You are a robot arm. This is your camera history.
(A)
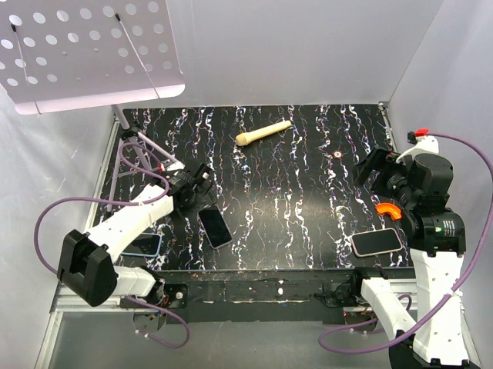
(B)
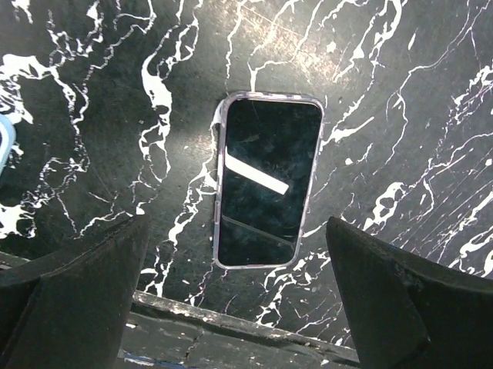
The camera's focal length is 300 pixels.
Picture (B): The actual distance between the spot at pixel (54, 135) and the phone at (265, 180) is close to 6 in.
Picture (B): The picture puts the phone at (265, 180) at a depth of 9 in.
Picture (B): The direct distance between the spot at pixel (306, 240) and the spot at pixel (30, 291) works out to 9 in.
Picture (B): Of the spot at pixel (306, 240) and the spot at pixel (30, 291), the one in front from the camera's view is the spot at pixel (30, 291).
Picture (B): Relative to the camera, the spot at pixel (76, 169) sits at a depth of 9 in.
